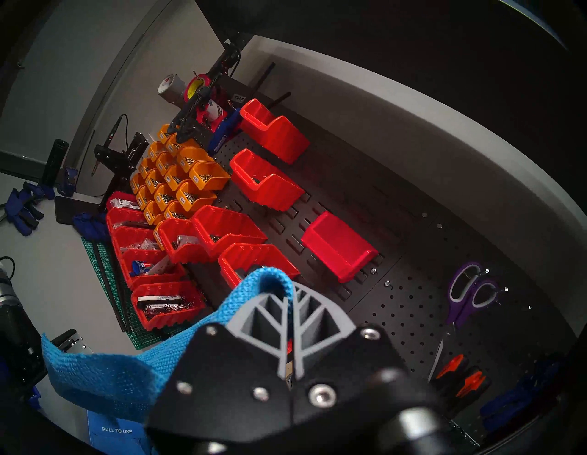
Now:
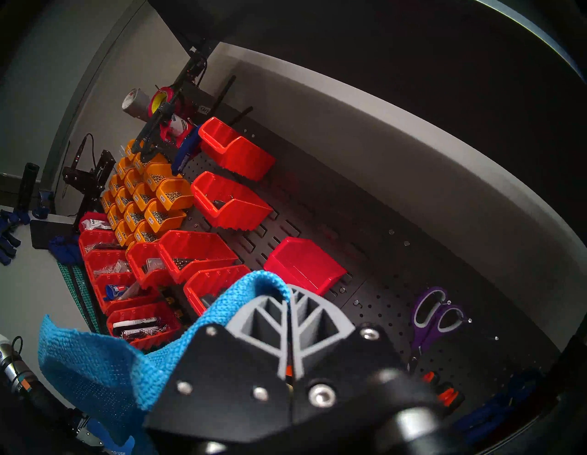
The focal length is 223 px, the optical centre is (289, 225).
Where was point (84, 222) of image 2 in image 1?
[112, 201]
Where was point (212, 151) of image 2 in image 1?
[253, 130]
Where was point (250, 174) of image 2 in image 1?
[286, 156]
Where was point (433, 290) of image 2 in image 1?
[468, 265]
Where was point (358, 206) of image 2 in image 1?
[391, 189]
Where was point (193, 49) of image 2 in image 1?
[227, 41]
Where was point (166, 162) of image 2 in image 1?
[198, 146]
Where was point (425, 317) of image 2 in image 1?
[460, 292]
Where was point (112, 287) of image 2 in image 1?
[138, 263]
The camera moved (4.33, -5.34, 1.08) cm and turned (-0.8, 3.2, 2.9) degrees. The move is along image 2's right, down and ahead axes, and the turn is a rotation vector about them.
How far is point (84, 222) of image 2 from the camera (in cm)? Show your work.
Match in image 1: (112, 201)
Lens distortion: too large to triangulate
Depth ~ 66.5 cm
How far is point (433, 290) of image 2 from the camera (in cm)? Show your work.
Match in image 1: (468, 265)
Lens distortion: too large to triangulate
Depth ~ 30.3 cm
